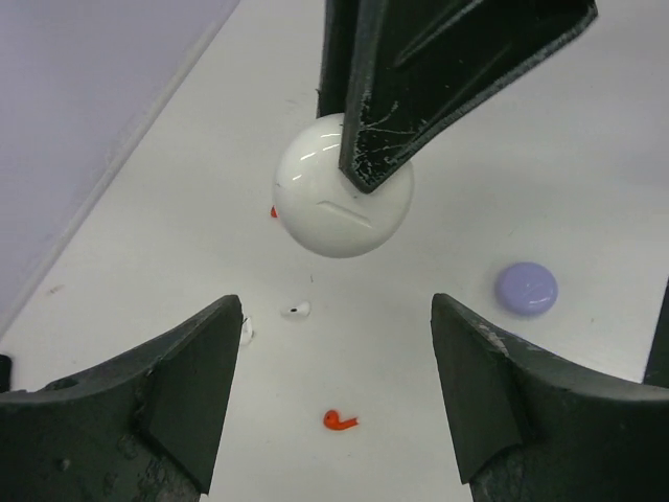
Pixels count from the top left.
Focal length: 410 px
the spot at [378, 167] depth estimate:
0.12 meters
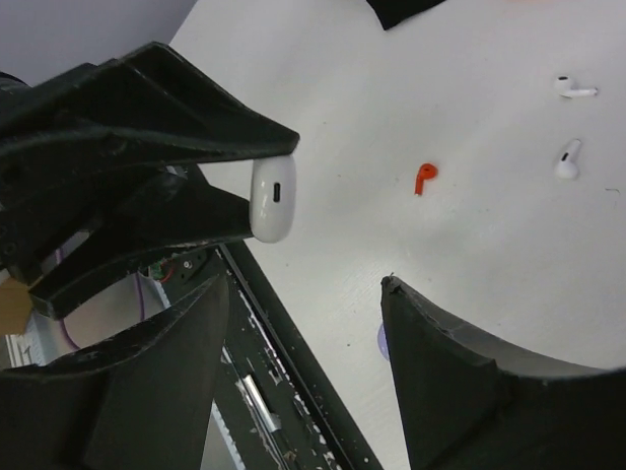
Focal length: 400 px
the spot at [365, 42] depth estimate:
0.44 meters
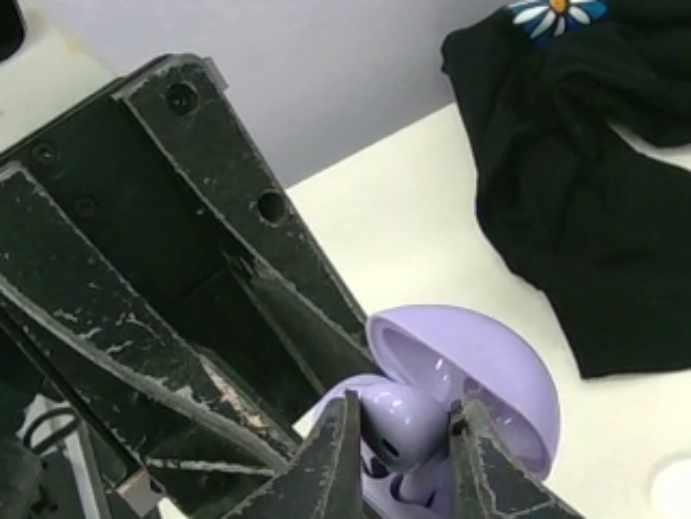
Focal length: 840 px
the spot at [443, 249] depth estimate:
0.66 meters
